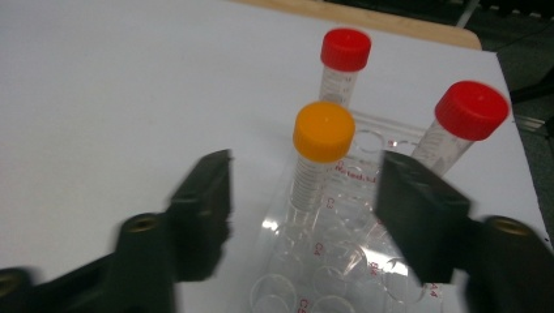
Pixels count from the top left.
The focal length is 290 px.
Input: Width across the red cap at x=346, y=43, please.
(1) 2 centimeters
(2) 3 centimeters
Output: (1) 2 centimeters
Input: Depth reading at the red cap at x=346, y=43?
(1) 12 centimeters
(2) 17 centimeters
Output: (1) 12 centimeters
